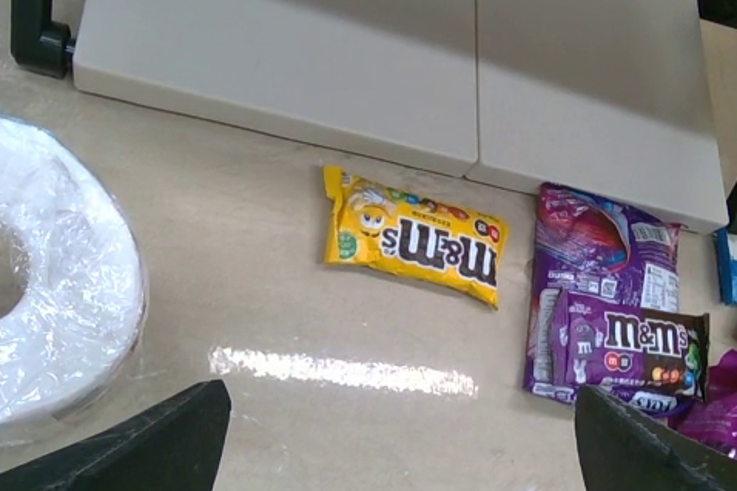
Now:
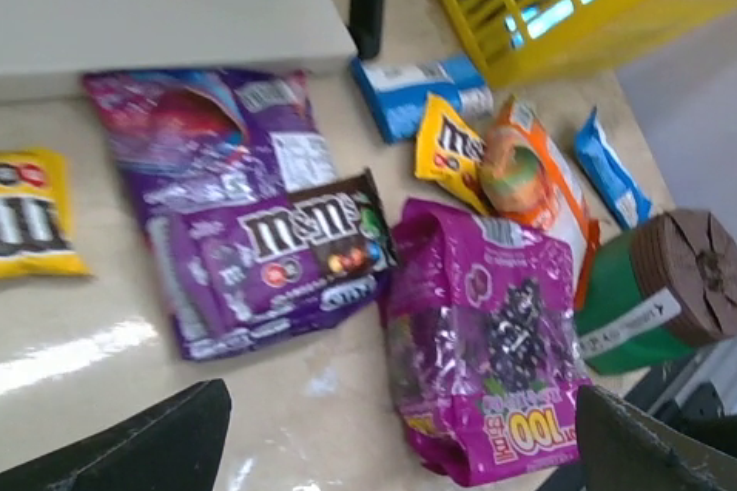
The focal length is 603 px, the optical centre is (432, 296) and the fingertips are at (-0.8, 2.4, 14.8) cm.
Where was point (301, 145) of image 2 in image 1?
[662, 278]
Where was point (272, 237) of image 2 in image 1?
[621, 333]
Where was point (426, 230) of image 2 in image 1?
out of view
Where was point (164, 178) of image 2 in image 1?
[566, 265]
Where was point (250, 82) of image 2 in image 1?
[642, 222]
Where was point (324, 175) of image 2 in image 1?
[670, 305]
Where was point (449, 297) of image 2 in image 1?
out of view
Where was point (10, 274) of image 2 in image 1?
[459, 287]
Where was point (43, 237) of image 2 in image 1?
[486, 272]
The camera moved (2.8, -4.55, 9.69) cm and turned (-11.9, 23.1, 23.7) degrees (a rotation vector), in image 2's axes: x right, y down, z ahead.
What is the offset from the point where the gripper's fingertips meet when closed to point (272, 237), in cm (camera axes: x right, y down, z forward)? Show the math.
In image 1: (621, 333)
Lens distortion: small
Without the rotation = (621, 333) rotated by (11.9, -23.1, -23.7) degrees = (352, 182)
Disparity in x = 352 - 272 = 80 px
Pixels from centre = 352 - 432 = -80 px
Depth = (focal length * move right - pixels from centre * move ahead) / disparity = (603 * 2.8 - (-80) * 9.69) / 80 = (1688.4 - (-775.2)) / 80 = 2463.6 / 80 = 30.8 cm
Right of the camera = (x - centre x) * depth / focal length = (272 - 432) * 30.8 / 603 = -8.2 cm
Down from the camera = (y - centre y) * depth / focal length = (237 - 296) * 30.8 / 603 = -3.0 cm
Offset = (right, down, depth) - fingertips = (-8.2, -3.0, 30.8) - (-0.8, 2.4, 14.8) = (-7.4, -5.4, 16.0) cm
If I closed now, would that point be between the fingertips? no
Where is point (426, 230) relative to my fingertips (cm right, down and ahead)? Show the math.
In image 1: out of view, so can't triangulate
Estimated depth ≈ 35.8 cm
Right of the camera = (x - centre x) * depth / focal length = (426 - 432) * 35.8 / 603 = -0.4 cm
Down from the camera = (y - centre y) * depth / focal length = (230 - 296) * 35.8 / 603 = -3.9 cm
Offset = (right, down, depth) - fingertips = (-0.4, -3.9, 35.8) - (-0.8, 2.4, 14.8) = (0.4, -6.3, 21.0) cm
If I closed now, would that point be between the fingertips? no
